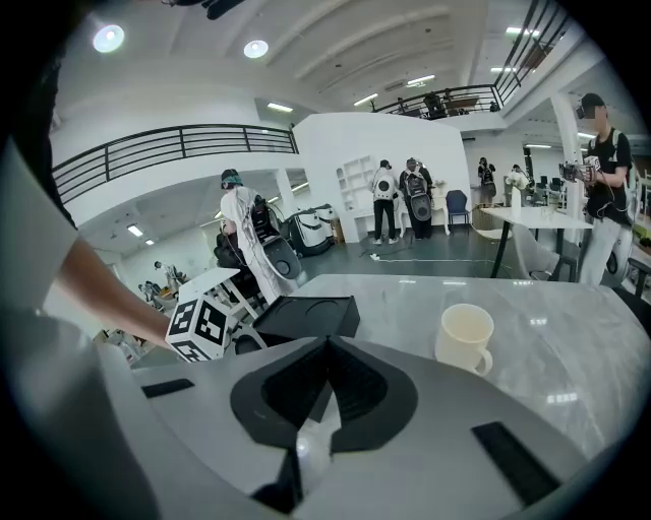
> From the camera, how far is pixel (356, 225)?
The depth is 3.58 metres.
> I'd like the distance from the camera to pixel (414, 210).
2.57 metres from the camera.
> Pixel (198, 343) — depth?
It's about 0.15 metres away.
> Roughly how much farther back than pixel (377, 321) is pixel (310, 250)?
Something like 3.22 metres.
> please estimate depth for pixel (460, 247)
That's 2.04 metres.
